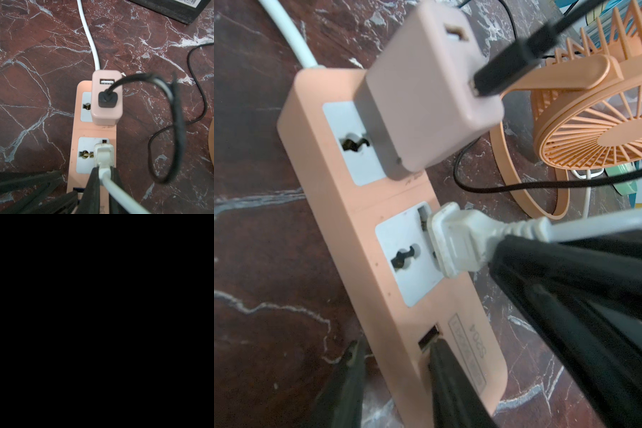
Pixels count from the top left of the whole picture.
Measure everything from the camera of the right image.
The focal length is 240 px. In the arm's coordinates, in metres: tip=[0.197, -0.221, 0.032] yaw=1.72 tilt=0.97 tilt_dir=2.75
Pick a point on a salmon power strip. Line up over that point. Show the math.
Salmon power strip: pixel (347, 207)
Spot straight below the gripper: (395, 348)
Offset right in the image ≈ -0.027 m
Offset up in the image ≈ 0.049 m
Image right, in the arm's axes = (cos(yaw), sin(yaw)) = (cos(1.72), sin(1.72)) = (-0.149, 0.989)
Image up, in the arm's axes = (-sin(yaw), cos(yaw)) = (-0.989, -0.149)
Move = offset right * image right + offset up * image up = -0.027 * (-0.149, 0.989) + 0.049 * (-0.989, -0.149) = (-0.044, -0.034) m
Goal = tip + move = (0.197, -0.221) + (-0.044, -0.034) = (0.153, -0.255) m
Distance to move = sqrt((-0.044)^2 + (-0.034)^2) = 0.056 m
Already lined up (within 0.02 m)? 0.056 >= 0.02, so no
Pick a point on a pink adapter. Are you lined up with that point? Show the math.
Pink adapter: pixel (429, 107)
Spot straight below the gripper: (395, 348)
Offset right in the image ≈ -0.016 m, after correcting for the viewing angle (in raw pixels, the point is right of the landing spot)
Offset up in the image ≈ 0.072 m
Image right, in the arm's axes = (cos(yaw), sin(yaw)) = (cos(1.72), sin(1.72)) = (-0.149, 0.989)
Image up, in the arm's axes = (-sin(yaw), cos(yaw)) = (-0.989, -0.149)
Move = offset right * image right + offset up * image up = -0.016 * (-0.149, 0.989) + 0.072 * (-0.989, -0.149) = (-0.069, -0.027) m
Goal = tip + move = (0.197, -0.221) + (-0.069, -0.027) = (0.128, -0.248) m
Distance to move = sqrt((-0.069)^2 + (-0.027)^2) = 0.074 m
Lined up (within 0.02 m)? 0.074 >= 0.02, so no
